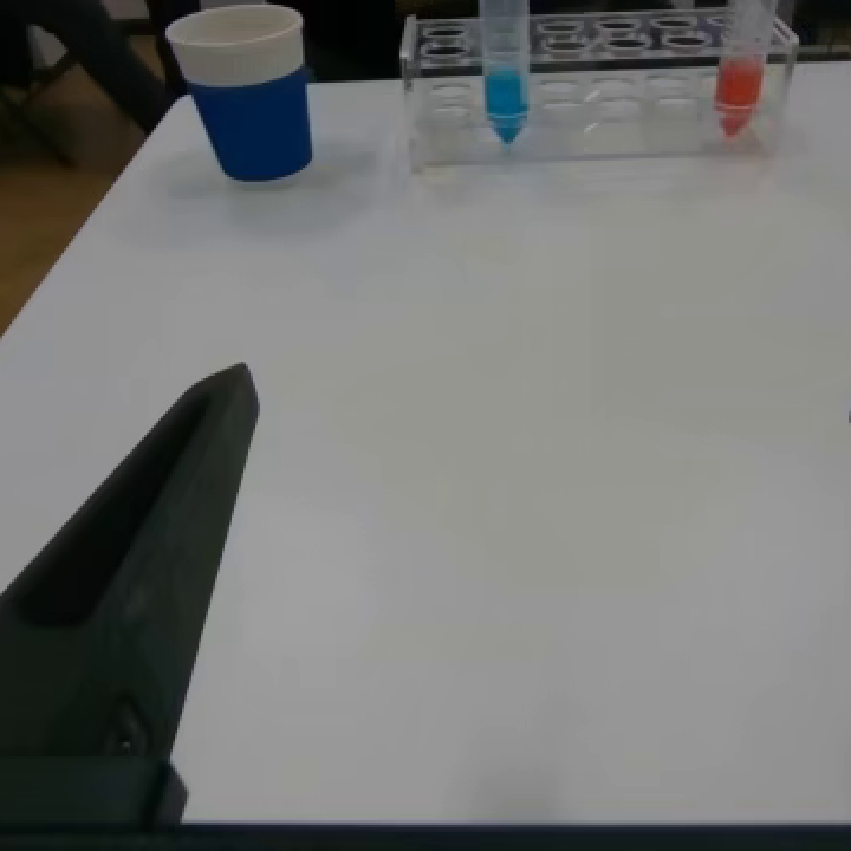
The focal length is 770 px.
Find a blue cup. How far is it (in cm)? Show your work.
Position in the image: (268, 91)
Opposite edges: (196, 98), (306, 88)
Size in the image = √((306 − 196)² + (98 − 88)²) = 110 px
Actual size ≈ 6.3 cm
Distance from the camera = focal length × actual size / size in the image = 770 × 6.3 / 110 = 44.1 cm
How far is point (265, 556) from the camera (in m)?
0.271
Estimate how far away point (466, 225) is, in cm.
43.9
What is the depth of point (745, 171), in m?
0.482
